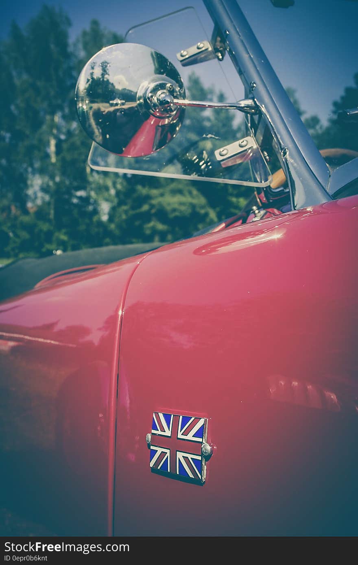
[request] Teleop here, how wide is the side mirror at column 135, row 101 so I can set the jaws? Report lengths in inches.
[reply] 5
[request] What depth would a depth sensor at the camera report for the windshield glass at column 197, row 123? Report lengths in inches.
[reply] 25
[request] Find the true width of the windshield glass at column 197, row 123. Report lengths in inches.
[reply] 8
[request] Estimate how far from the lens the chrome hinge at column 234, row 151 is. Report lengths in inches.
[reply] 22
